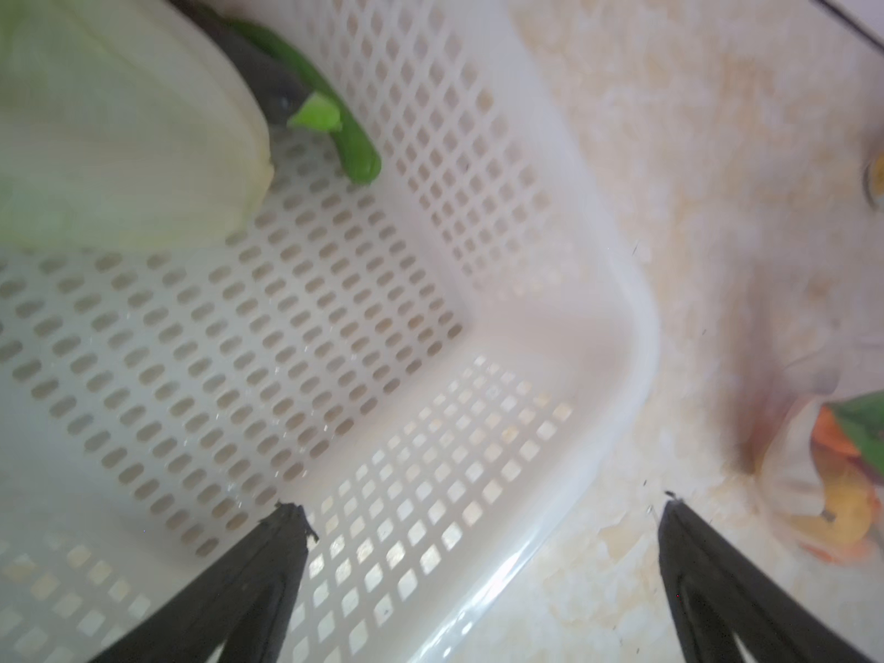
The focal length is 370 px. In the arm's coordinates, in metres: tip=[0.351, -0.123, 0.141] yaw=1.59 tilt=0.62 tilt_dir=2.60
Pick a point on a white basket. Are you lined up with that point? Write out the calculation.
White basket: at (393, 364)
Spot straight below the gripper: (398, 423)
Error right in the picture ~ -0.002 m
Error up in the picture ~ 0.030 m
Picture right, in the arm's axes = (cos(yaw), sin(yaw)) = (cos(1.59), sin(1.59)) = (-0.019, 1.000)
Picture up, in the arm's axes = (-sin(yaw), cos(yaw)) = (-1.000, -0.019)
Move = error right * picture right + error up * picture up = -0.002 * (-0.019, 1.000) + 0.030 * (-1.000, -0.019) = (-0.030, -0.003) m
Target = tip + move = (0.351, -0.123) + (-0.030, -0.003) = (0.321, -0.126) m
Distance to move = sqrt((-0.030)**2 + (-0.003)**2) = 0.030 m
Lined up (within 0.02 m)? 0.030 >= 0.02, so no
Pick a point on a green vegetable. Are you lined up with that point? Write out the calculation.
Green vegetable: at (359, 159)
Spot straight below the gripper: (398, 423)
Error right in the picture ~ -0.024 m
Error up in the picture ~ 0.128 m
Picture right, in the arm's axes = (cos(yaw), sin(yaw)) = (cos(1.59), sin(1.59)) = (-0.019, 1.000)
Picture up, in the arm's axes = (-sin(yaw), cos(yaw)) = (-1.000, -0.019)
Move = error right * picture right + error up * picture up = -0.024 * (-0.019, 1.000) + 0.128 * (-1.000, -0.019) = (-0.128, -0.026) m
Target = tip + move = (0.351, -0.123) + (-0.128, -0.026) = (0.223, -0.149) m
Distance to move = sqrt((-0.128)**2 + (-0.026)**2) = 0.131 m
Lined up (within 0.02 m)? 0.131 >= 0.02, so no
